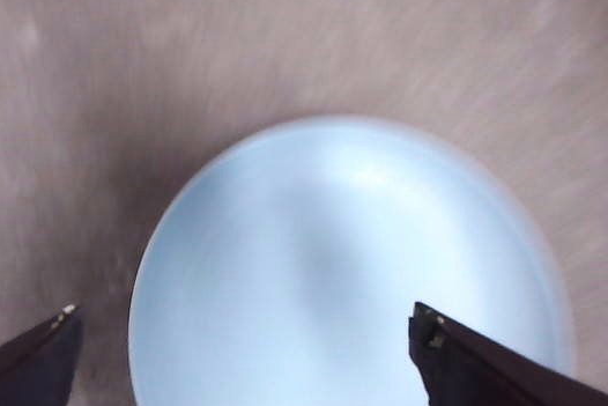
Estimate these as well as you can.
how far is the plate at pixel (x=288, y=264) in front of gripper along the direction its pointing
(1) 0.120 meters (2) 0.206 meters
1
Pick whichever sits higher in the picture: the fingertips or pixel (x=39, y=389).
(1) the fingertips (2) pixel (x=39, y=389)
1
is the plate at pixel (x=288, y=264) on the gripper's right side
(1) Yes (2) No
1
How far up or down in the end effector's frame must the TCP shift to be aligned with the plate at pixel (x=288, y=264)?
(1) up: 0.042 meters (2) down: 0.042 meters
2
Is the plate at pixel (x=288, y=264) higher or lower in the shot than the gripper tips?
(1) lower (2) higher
2
